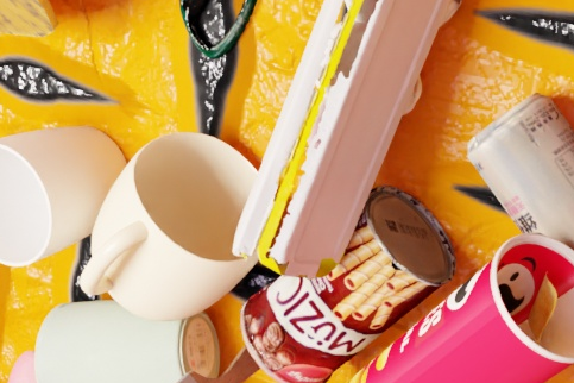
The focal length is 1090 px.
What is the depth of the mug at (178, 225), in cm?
67.5
